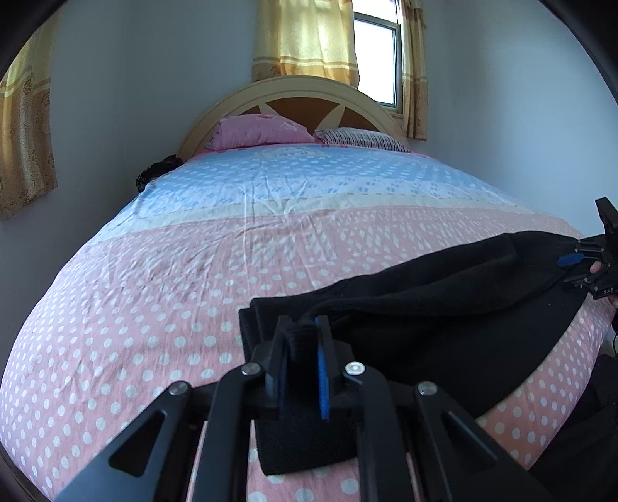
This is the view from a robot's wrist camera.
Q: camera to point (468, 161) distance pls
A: 1.754 m, roughly.
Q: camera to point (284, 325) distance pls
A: 0.111 m, roughly.
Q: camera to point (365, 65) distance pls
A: 1.477 m, roughly.
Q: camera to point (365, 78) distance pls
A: 1.561 m, roughly.
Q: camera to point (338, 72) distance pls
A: 1.442 m, roughly.
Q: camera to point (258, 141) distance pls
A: 1.220 m, roughly.
